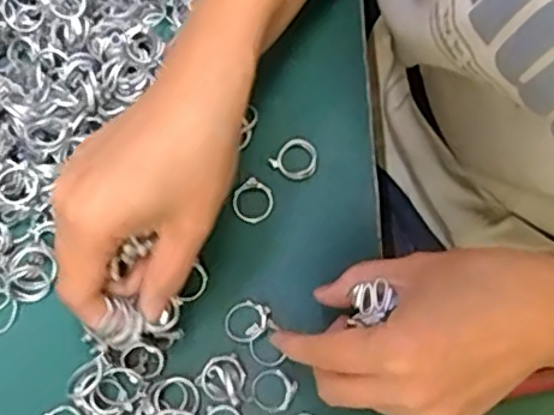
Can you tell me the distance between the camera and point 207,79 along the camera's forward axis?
291 mm

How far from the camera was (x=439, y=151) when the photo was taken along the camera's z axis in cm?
46.5

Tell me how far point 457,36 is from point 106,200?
0.16 meters

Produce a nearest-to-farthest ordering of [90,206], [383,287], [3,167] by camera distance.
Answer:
[90,206] < [383,287] < [3,167]

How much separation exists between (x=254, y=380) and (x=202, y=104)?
143 mm

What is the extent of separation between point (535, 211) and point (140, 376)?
0.23 meters

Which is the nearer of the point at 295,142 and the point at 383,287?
the point at 383,287

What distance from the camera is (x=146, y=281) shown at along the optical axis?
309 mm

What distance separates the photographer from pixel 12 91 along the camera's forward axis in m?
0.37

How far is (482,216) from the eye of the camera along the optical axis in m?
0.44

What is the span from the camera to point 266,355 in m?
0.35

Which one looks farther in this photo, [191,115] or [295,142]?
[295,142]

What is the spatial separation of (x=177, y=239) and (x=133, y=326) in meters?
0.05

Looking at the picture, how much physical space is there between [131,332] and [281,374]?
0.08 metres

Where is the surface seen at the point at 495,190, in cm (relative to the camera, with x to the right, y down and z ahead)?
(12.7, -1.0, 39.6)

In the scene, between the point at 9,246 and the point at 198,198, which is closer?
the point at 198,198

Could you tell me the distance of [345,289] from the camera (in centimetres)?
31.6

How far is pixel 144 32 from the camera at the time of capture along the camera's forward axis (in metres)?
0.40

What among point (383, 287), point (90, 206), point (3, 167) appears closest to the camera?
point (90, 206)

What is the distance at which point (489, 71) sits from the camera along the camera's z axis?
273mm

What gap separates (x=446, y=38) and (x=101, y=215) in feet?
0.53

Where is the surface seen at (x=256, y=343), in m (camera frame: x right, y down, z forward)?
(-0.010, 0.069, 0.350)

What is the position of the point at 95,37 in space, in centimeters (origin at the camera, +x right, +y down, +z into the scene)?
(-10.0, -9.4, 38.6)
